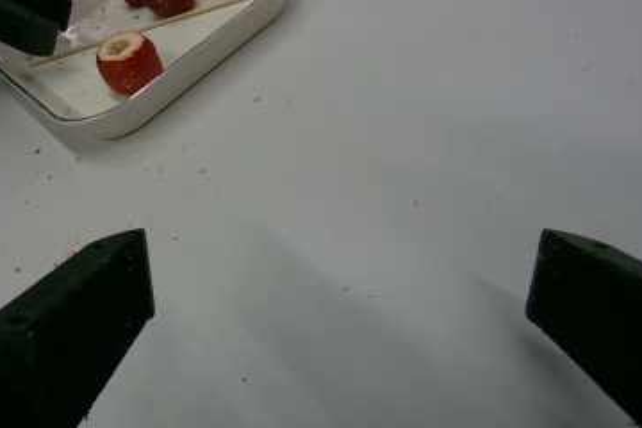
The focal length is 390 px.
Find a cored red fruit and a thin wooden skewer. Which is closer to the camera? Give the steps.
Cored red fruit: at (129, 61), depth ≈ 18.5 cm
Thin wooden skewer: at (43, 61), depth ≈ 24.0 cm
Comparison: 18.5 < 24.0
Answer: cored red fruit
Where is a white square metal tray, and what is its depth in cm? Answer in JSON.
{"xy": [59, 88], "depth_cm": 22.0}
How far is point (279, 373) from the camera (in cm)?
11.0
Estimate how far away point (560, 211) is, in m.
0.119
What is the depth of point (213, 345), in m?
0.119
